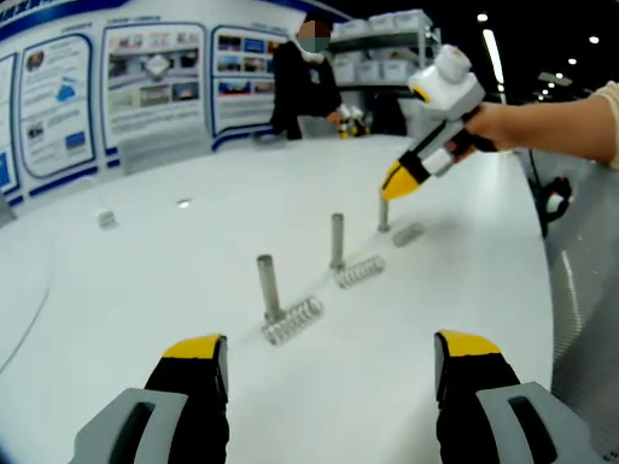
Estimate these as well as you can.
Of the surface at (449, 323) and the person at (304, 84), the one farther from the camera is the person at (304, 84).
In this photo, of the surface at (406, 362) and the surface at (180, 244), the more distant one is the surface at (180, 244).
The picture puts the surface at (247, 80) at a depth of 2.1 metres.
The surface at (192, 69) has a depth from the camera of 1.7 metres.
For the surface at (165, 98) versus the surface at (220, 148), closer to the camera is the surface at (165, 98).
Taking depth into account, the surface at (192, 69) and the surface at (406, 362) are 2.4 metres apart.
